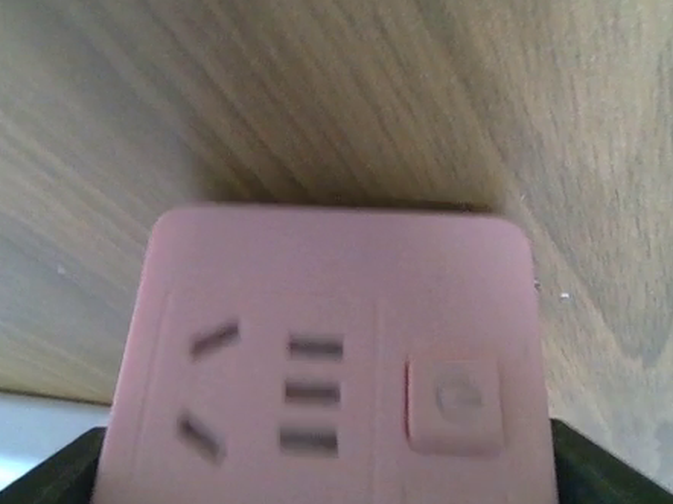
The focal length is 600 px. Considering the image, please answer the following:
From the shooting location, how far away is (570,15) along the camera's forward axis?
0.07 metres

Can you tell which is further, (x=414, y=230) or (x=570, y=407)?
(x=570, y=407)

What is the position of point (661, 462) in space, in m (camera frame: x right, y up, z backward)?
(0.124, -0.080, -0.231)

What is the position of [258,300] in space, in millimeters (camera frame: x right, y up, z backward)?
(-11, -7, -83)

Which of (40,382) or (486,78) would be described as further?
(40,382)

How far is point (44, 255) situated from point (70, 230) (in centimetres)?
1.4

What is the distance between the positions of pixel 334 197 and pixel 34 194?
2.12 inches

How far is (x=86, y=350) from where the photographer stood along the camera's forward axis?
170 mm

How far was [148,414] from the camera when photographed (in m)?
0.07

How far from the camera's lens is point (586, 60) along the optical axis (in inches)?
2.88

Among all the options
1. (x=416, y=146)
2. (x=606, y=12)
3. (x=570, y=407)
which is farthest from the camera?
(x=570, y=407)

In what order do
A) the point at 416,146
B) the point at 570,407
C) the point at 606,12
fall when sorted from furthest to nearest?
the point at 570,407, the point at 416,146, the point at 606,12

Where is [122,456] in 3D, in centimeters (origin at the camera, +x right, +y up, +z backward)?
(-2.6, -2.5, -7.3)

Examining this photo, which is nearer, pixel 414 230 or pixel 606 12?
pixel 606 12

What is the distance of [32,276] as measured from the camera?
13.3 centimetres

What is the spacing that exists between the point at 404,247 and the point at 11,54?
61 mm

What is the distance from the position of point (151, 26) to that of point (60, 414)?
0.18 metres

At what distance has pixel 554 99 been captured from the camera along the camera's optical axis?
0.258 ft

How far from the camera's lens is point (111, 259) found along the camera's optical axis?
0.405ft

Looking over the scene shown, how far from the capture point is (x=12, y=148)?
9.4cm

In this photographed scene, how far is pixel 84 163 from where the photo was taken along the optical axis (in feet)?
0.32

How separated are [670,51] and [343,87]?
40mm

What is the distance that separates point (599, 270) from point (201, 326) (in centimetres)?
7.6
